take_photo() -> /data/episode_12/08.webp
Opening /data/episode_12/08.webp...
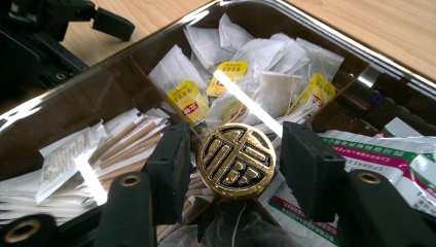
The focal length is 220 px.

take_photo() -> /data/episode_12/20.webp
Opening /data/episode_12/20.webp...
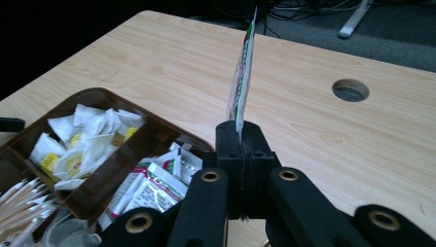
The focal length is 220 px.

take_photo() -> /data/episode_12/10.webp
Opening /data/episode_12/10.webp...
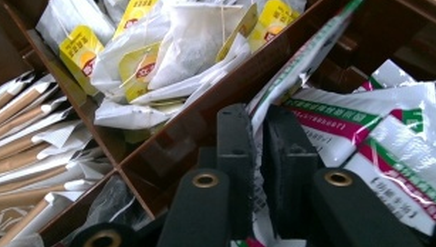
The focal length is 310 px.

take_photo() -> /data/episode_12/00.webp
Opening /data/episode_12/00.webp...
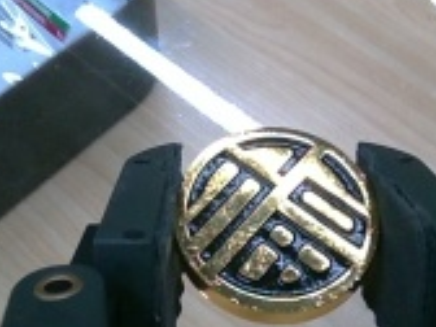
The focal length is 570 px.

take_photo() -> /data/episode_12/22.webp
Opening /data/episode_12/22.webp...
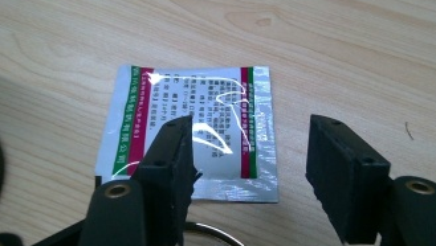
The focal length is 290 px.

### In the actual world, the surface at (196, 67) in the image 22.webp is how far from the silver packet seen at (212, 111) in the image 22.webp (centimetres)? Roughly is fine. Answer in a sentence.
The segment joining the surface at (196, 67) in the image 22.webp and the silver packet seen at (212, 111) in the image 22.webp has a length of 3 cm.

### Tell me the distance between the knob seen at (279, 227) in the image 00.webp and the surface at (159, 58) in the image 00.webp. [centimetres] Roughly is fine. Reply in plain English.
Straight-line distance, the knob seen at (279, 227) in the image 00.webp to the surface at (159, 58) in the image 00.webp: 21 cm.

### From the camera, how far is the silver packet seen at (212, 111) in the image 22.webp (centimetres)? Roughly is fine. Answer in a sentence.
Looking through the camera, the silver packet seen at (212, 111) in the image 22.webp is about 14 cm away.

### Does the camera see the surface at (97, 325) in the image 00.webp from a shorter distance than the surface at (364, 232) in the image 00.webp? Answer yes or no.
yes

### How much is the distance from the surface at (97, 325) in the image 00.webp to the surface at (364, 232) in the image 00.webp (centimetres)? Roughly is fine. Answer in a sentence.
The distance of the surface at (97, 325) in the image 00.webp from the surface at (364, 232) in the image 00.webp is about 4 cm.

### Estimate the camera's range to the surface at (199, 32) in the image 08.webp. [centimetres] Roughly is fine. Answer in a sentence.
The surface at (199, 32) in the image 08.webp lies at roughly 19 cm from the camera.

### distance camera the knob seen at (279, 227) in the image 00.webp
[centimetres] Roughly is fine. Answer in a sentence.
The distance from the camera to the knob seen at (279, 227) in the image 00.webp comes out to 9 cm.

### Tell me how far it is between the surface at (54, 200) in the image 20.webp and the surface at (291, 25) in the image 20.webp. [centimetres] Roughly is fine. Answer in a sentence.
The segment joining the surface at (54, 200) in the image 20.webp and the surface at (291, 25) in the image 20.webp has a length of 176 cm.

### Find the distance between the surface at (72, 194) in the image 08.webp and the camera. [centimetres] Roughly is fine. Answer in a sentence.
The z-distance from the camera to the surface at (72, 194) in the image 08.webp is 13 cm.

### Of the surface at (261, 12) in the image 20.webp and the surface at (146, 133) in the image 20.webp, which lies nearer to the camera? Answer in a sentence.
Of the two, the surface at (261, 12) in the image 20.webp and the surface at (146, 133) in the image 20.webp, the one nearest the camera is the surface at (146, 133) in the image 20.webp.

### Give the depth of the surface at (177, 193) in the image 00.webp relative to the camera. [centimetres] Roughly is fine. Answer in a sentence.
Looking through the camera, the surface at (177, 193) in the image 00.webp is about 9 cm away.

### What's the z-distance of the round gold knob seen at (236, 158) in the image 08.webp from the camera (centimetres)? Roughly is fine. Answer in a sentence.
The depth of the round gold knob seen at (236, 158) in the image 08.webp is 9 cm.

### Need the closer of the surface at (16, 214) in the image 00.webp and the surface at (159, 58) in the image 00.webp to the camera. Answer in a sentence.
Between the surface at (16, 214) in the image 00.webp and the surface at (159, 58) in the image 00.webp, the one closer to the camera is the surface at (16, 214) in the image 00.webp.

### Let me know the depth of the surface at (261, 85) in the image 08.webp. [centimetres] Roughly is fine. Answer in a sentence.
The distance between the lens and the surface at (261, 85) in the image 08.webp is 15 cm.

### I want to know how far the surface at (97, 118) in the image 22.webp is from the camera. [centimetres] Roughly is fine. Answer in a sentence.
The surface at (97, 118) in the image 22.webp sits 15 cm from the camera.

